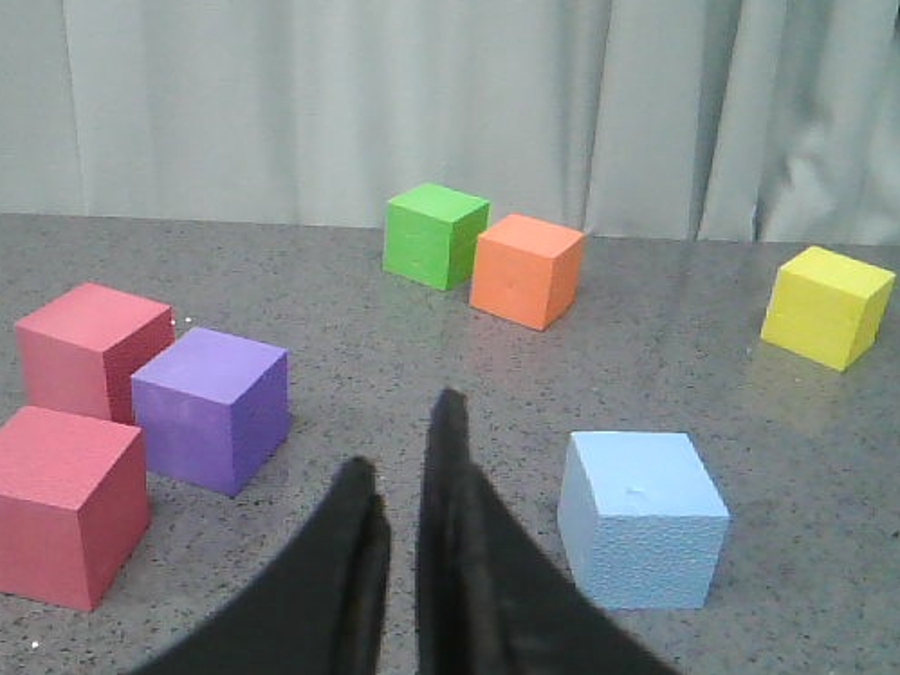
If the robot picked up the purple cube @ (210, 397), which horizontal direction would it need to carry it to reach the yellow cube @ (830, 296)?
Answer:
right
Can you confirm whether the purple cube @ (210, 397) is wider than 0.13 meters? True or false?
Answer:
false
